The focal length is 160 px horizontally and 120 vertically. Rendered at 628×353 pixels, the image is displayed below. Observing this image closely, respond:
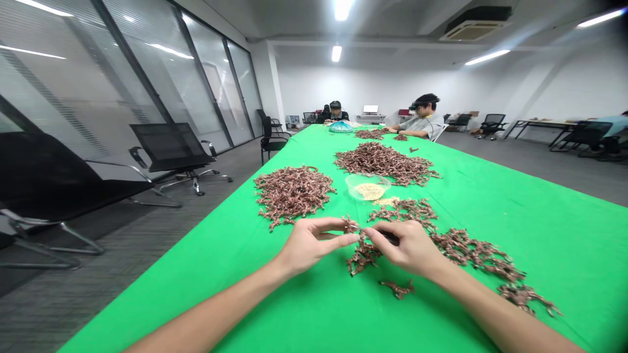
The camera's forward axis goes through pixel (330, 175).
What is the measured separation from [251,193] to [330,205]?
26.3 centimetres

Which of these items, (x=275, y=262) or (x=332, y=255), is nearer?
(x=275, y=262)

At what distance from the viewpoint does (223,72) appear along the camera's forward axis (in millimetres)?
4931

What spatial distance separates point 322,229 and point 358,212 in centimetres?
17.9

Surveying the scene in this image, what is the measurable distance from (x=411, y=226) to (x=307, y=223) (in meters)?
0.156

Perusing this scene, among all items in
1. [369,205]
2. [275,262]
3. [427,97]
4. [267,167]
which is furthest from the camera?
[427,97]

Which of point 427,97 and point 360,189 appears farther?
point 427,97

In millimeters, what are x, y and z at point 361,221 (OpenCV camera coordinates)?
(79, 157, 397)

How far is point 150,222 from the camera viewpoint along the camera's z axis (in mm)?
1208

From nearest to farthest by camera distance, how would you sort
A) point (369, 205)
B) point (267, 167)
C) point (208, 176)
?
1. point (369, 205)
2. point (267, 167)
3. point (208, 176)

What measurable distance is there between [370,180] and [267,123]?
2277 mm

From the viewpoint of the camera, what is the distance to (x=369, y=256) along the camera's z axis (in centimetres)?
29.4

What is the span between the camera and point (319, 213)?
1.377ft

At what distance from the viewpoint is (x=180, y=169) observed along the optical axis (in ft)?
5.716

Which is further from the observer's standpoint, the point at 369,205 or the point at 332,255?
the point at 369,205

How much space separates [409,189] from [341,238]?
0.418 metres

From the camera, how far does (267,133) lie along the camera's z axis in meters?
2.262

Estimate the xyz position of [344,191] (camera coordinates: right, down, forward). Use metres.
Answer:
(0.044, 0.073, 0.525)

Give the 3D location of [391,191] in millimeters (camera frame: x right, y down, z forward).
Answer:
(209, 72, 536)

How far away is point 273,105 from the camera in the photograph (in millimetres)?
4272

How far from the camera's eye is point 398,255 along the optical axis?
8.29 inches

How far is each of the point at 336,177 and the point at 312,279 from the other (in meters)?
0.439

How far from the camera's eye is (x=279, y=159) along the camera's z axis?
0.847m
